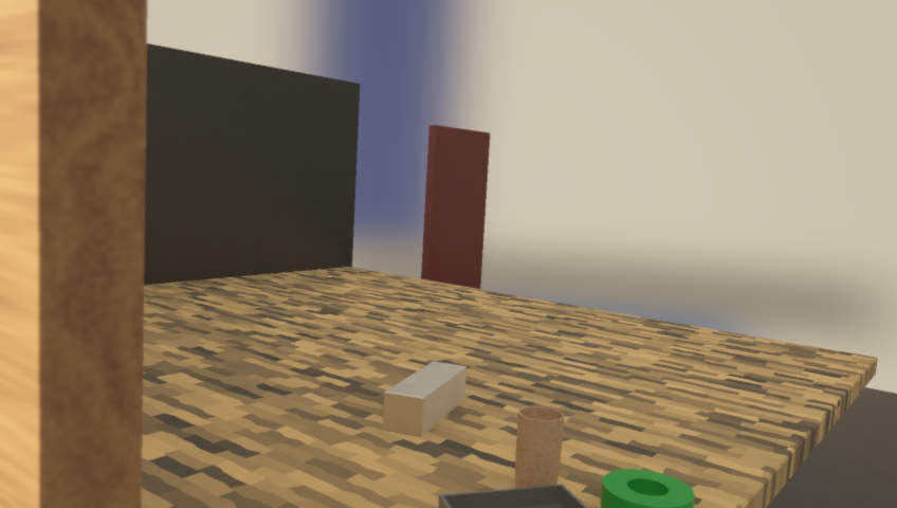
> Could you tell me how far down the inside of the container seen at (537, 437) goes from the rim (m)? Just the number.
0.06
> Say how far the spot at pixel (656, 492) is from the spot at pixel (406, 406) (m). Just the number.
0.24
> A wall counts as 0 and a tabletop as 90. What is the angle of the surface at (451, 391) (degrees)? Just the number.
0
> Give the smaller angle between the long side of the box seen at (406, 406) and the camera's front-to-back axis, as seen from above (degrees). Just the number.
19
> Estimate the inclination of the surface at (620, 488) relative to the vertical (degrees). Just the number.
90
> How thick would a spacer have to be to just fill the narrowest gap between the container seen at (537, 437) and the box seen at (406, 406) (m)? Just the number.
0.12
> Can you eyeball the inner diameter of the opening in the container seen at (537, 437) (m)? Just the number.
0.03
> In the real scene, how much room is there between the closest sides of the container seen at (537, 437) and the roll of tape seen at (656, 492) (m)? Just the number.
0.03
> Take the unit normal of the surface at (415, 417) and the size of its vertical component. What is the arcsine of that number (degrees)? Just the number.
0
